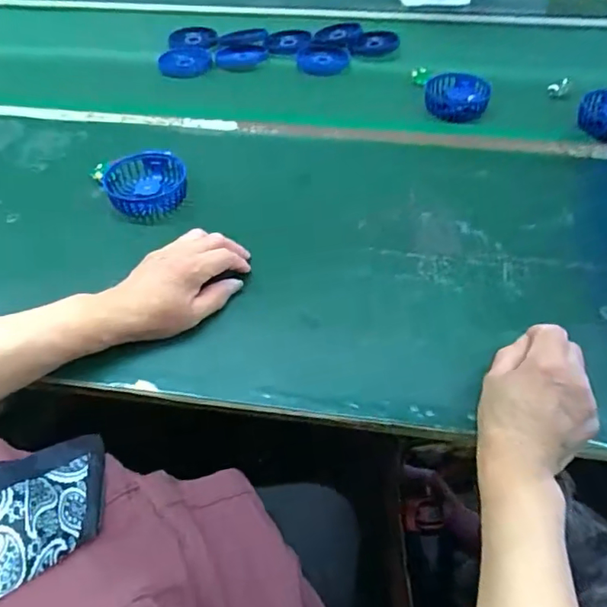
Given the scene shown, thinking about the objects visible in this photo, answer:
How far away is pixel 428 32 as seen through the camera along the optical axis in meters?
0.922

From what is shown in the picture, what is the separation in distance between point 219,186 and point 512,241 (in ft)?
1.099

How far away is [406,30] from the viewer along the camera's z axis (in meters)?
0.924

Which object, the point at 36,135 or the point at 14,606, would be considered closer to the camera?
the point at 14,606

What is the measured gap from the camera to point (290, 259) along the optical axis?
0.526 m

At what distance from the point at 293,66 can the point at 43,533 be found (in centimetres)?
76.3

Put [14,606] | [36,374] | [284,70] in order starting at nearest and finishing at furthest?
1. [14,606]
2. [36,374]
3. [284,70]

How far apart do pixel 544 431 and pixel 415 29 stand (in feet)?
2.693

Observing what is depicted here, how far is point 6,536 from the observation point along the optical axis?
19.3 cm

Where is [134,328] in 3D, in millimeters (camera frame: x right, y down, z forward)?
(-141, 21, 435)

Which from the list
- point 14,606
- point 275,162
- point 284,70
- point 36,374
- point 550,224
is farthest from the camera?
point 284,70

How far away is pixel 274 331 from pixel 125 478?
0.705ft

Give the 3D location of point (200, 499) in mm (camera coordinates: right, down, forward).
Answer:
(-78, 148, 396)

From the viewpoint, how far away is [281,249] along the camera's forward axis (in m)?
0.537

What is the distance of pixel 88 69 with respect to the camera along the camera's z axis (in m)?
0.844

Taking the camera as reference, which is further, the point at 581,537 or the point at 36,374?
the point at 581,537

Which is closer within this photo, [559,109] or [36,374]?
[36,374]

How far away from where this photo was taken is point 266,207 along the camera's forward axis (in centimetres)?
58.2

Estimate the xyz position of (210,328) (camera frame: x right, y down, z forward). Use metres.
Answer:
(-0.084, 0.022, 0.473)

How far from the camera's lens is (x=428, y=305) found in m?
0.487

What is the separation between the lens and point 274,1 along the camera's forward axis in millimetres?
969

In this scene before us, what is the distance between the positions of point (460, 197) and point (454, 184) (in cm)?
2.2

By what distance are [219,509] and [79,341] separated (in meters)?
0.174
